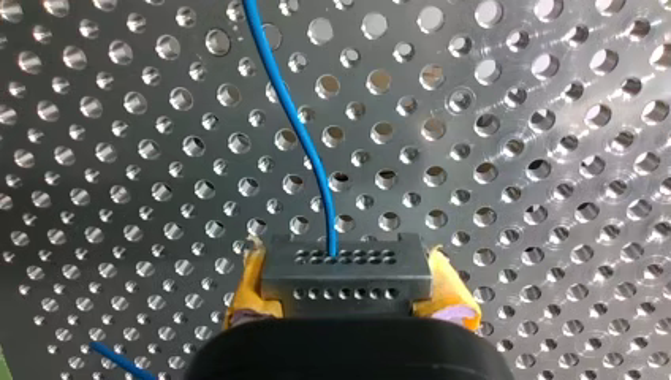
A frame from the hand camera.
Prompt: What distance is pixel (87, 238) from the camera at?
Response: I'd say 229 millimeters.

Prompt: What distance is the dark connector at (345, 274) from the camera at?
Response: I'd say 115 millimeters.

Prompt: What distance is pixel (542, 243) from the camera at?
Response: I'd say 205 millimeters.

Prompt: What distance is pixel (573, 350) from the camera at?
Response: I'd say 229 millimeters.

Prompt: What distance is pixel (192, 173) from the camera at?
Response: I'd say 208 millimeters.

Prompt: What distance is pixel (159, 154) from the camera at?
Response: I'd say 208 millimeters.

